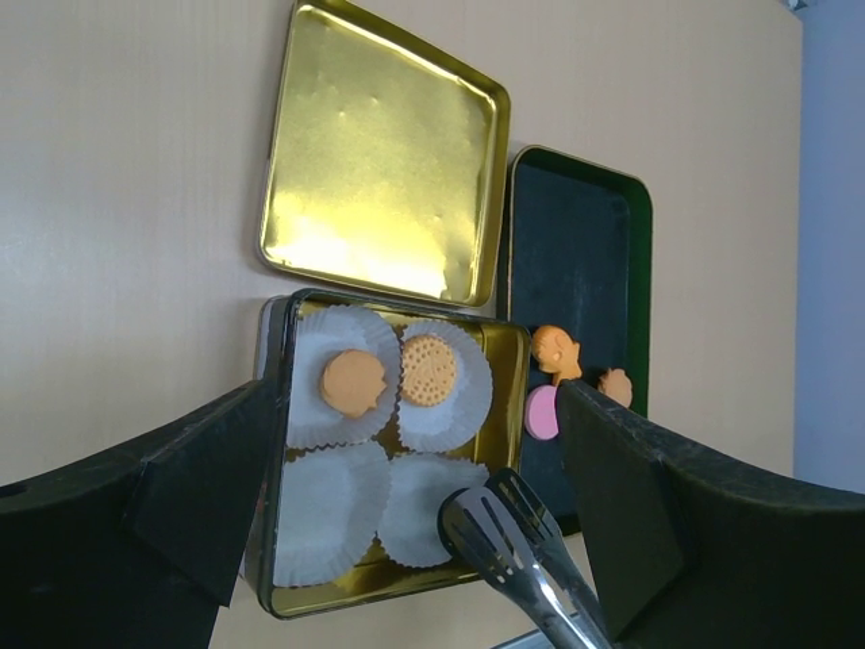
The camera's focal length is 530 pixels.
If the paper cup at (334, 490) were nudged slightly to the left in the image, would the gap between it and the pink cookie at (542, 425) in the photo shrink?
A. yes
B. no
B

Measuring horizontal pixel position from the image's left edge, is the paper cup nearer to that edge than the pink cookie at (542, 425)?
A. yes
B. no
A

